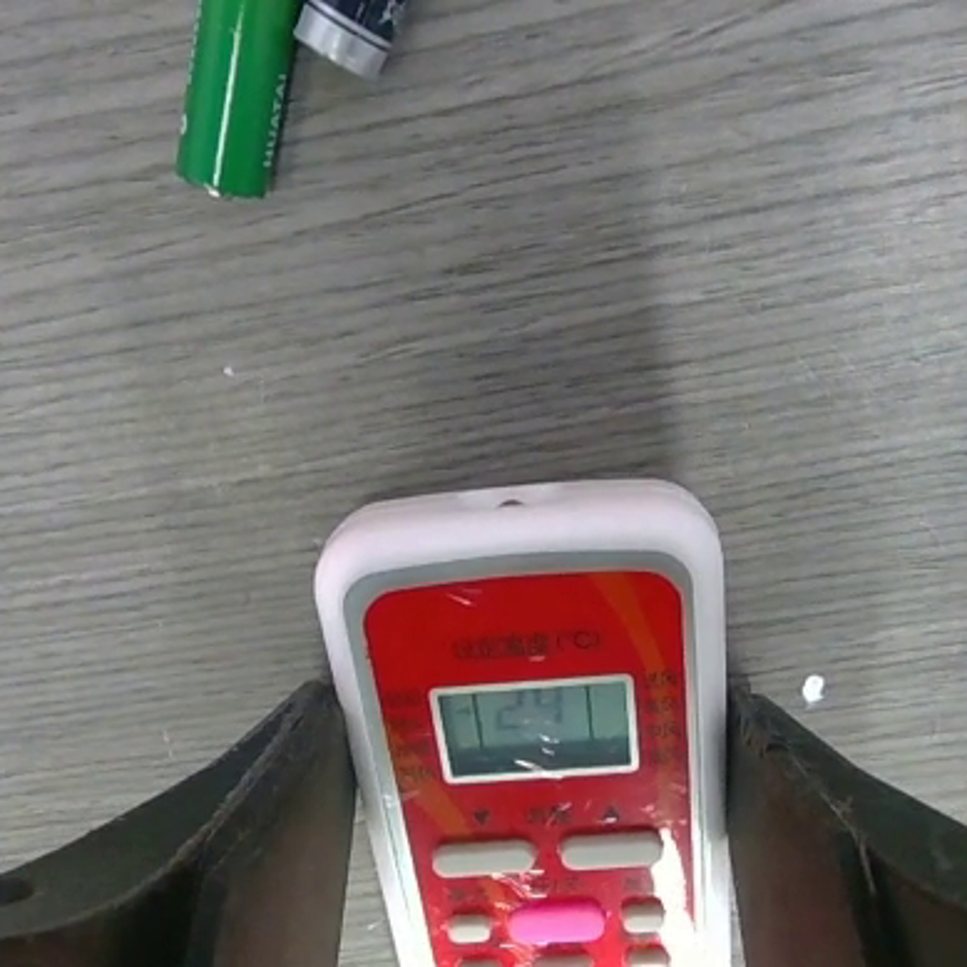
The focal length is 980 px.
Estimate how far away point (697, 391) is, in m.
0.129
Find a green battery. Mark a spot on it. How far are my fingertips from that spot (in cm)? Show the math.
Where the fingertips would meet: at (542, 716), depth ≈ 14.9 cm
Green battery: at (244, 45), depth ≈ 10.4 cm
Ahead = object depth - fingertip depth = 10.4 - 14.9 = -4.5 cm
Right of the fingertips ≈ -3.1 cm
Down from the fingertips ≈ -7.7 cm
Distance = √(ahead² + right² + down²) = √((-4.5)² + (-3.1)² + (-7.7)²) = 9.4 cm
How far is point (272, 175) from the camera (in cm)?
11.5
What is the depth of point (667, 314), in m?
0.124
